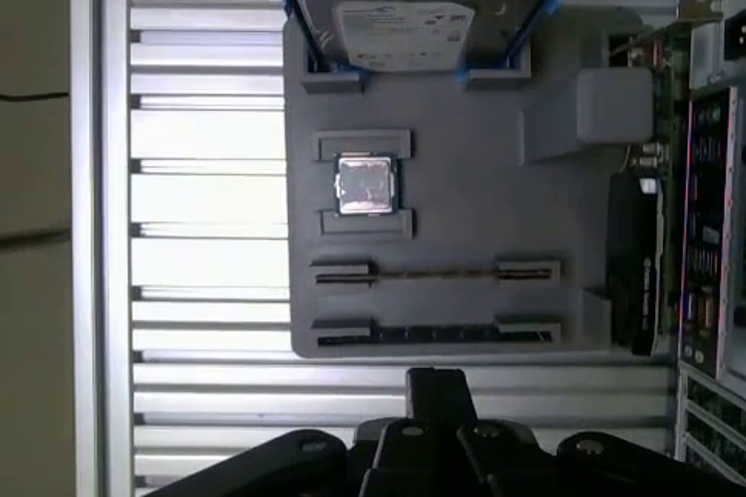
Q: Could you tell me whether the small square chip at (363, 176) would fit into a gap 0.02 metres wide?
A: No.
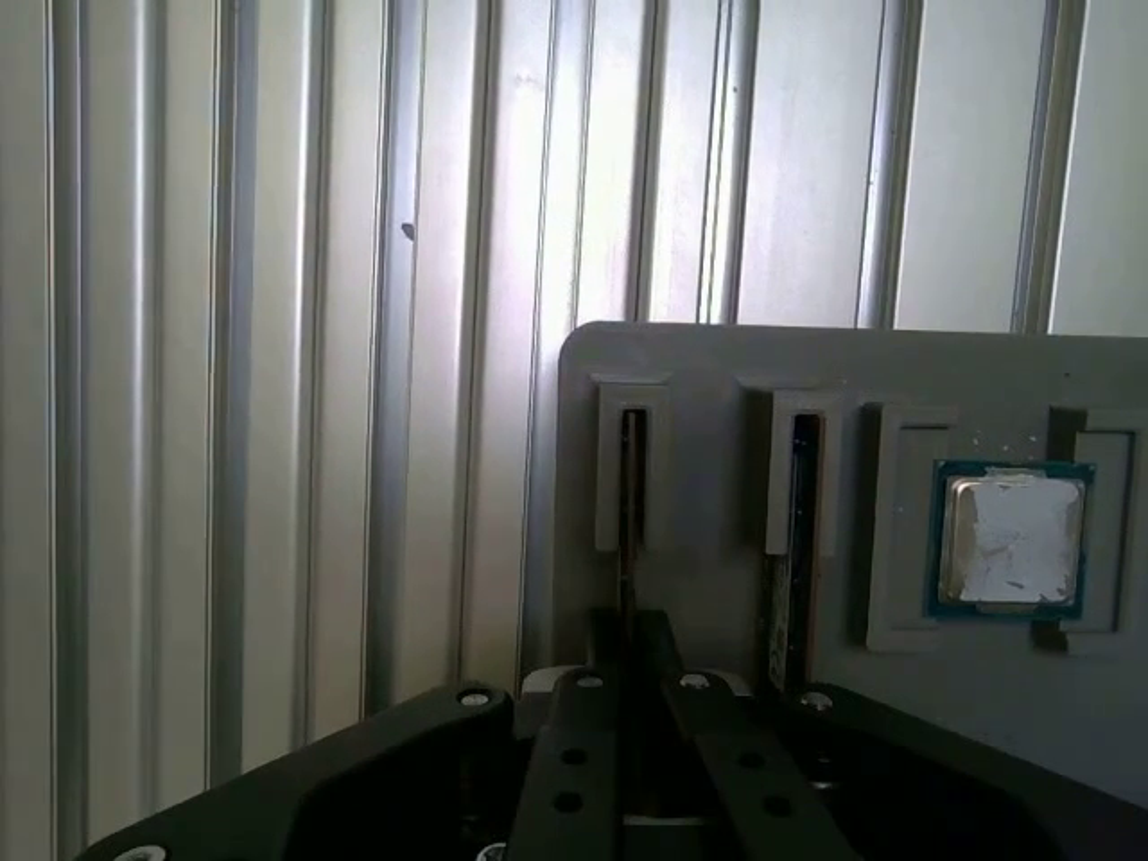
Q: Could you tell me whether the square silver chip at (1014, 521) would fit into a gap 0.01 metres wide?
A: No.
